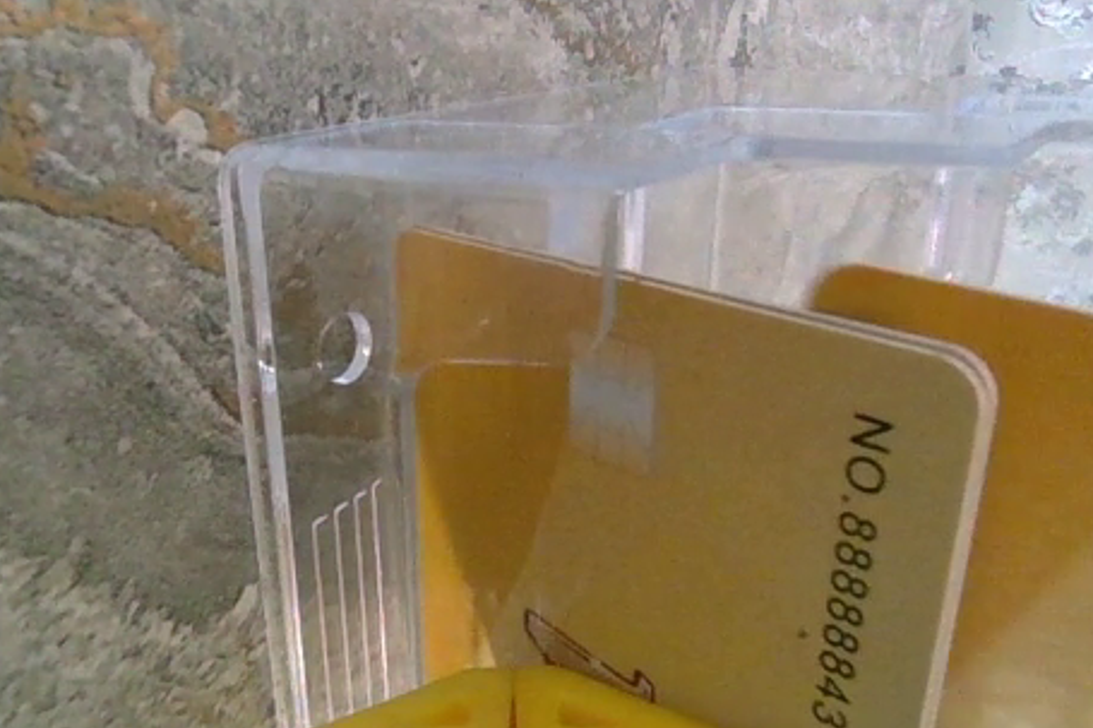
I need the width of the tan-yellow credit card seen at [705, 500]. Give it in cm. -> 4.5
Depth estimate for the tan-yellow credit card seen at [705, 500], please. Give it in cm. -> 7.1
